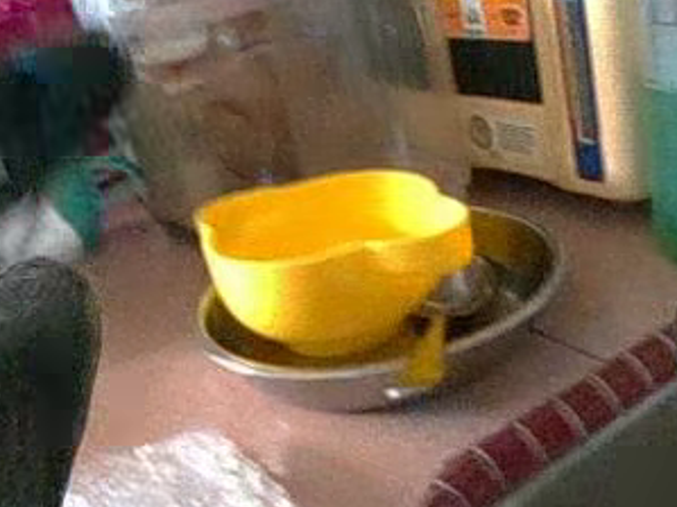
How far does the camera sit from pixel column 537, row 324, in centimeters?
38.9 cm
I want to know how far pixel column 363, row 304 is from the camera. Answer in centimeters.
37.1 cm
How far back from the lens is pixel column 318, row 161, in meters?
0.526 m
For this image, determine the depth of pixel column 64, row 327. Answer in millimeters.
90 mm
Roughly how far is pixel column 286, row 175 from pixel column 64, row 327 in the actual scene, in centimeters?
44.0 cm
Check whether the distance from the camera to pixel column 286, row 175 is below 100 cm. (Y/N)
Y
